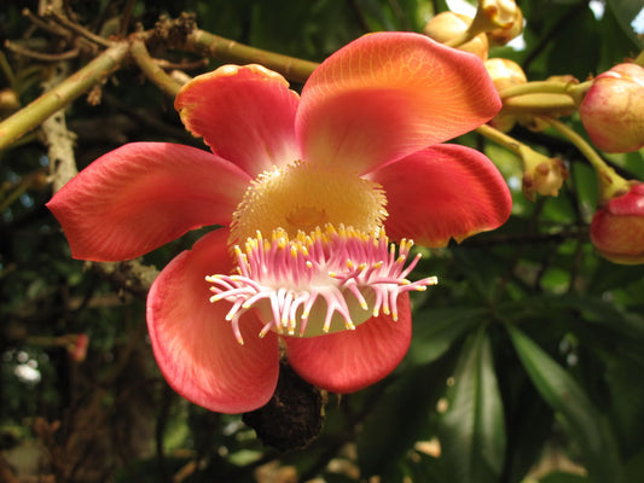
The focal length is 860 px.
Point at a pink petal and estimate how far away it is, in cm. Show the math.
Pixel: (390, 100)
Edge pixels: (296, 122), (489, 79)
Span in the image = √((489 - 296)² + (122 - 79)²) = 198 px
Real span ≈ 3.7 cm
Depth = focal length × real span / span in the image = 860 × 3.7 / 198 = 16.1 cm
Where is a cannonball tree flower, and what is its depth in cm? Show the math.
Pixel: (295, 214)
Edge pixels: (150, 304), (494, 91)
Span in the image = √((494 - 150)² + (304 - 91)²) = 405 px
Real span ≈ 8.0 cm
Depth = focal length × real span / span in the image = 860 × 8.0 / 405 = 17.0 cm
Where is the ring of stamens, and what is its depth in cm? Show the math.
Pixel: (317, 280)
Edge pixels: (210, 290), (435, 278)
Span in the image = √((435 - 210)² + (290 - 278)²) = 225 px
Real span ≈ 4.1 cm
Depth = focal length × real span / span in the image = 860 × 4.1 / 225 = 15.7 cm
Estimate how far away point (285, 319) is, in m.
0.153
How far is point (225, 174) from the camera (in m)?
0.176
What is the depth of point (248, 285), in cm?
15.6
